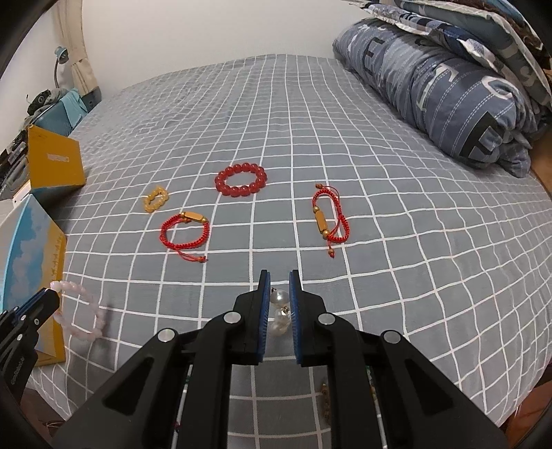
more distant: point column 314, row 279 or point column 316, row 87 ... point column 316, row 87
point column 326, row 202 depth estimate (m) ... 0.261
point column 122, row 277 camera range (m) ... 0.196
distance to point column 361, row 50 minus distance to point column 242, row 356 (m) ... 0.463
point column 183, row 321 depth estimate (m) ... 0.173
